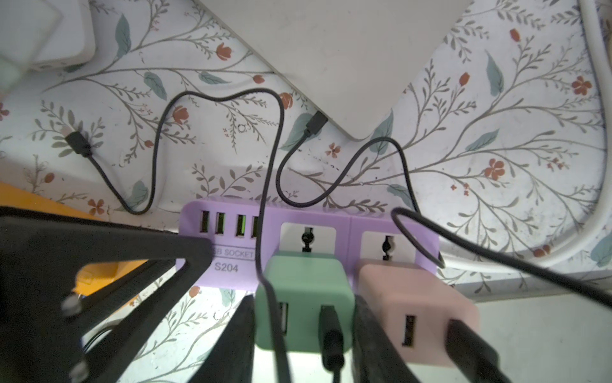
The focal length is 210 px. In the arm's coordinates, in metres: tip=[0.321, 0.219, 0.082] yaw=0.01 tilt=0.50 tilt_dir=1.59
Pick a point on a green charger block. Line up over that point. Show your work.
Green charger block: at (309, 281)
Going straight down, the gripper lands at: (304, 310)
Offset right in the picture ≈ 0.002 m
Offset up in the picture ≈ 0.015 m
Picture right, in the arm's axes = (cos(yaw), sin(yaw)) = (cos(0.01), sin(0.01)) = (1.000, 0.010)
Picture up, in the arm's axes = (-sin(yaw), cos(yaw)) = (-0.010, 1.000)
Move = offset right · picture right + offset up · picture up = 0.002 · (1.000, 0.010) + 0.015 · (-0.010, 1.000) = (0.002, 0.015) m
Goal = tip + move = (0.321, 0.219) + (0.002, 0.015) = (0.323, 0.234) m
Length of the move = √(0.002² + 0.015²) = 0.015 m
Lined up already (within 0.02 m)? 0.015 < 0.02, so yes
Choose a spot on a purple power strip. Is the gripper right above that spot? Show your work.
Purple power strip: at (230, 273)
Going straight down, the gripper lands at: (304, 310)
Offset right in the picture ≈ -0.045 m
Offset up in the picture ≈ 0.003 m
Picture right, in the arm's axes = (cos(yaw), sin(yaw)) = (cos(0.01), sin(0.01)) = (1.000, 0.010)
Picture up, in the arm's axes = (-sin(yaw), cos(yaw)) = (-0.010, 1.000)
Move = offset right · picture right + offset up · picture up = -0.045 · (1.000, 0.010) + 0.003 · (-0.010, 1.000) = (-0.045, 0.003) m
Goal = tip + move = (0.321, 0.219) + (-0.045, 0.003) = (0.276, 0.222) m
Length of the move = √((-0.045)² + 0.003²) = 0.045 m
Lined up (within 0.02 m)? 0.045 ≥ 0.02, so no
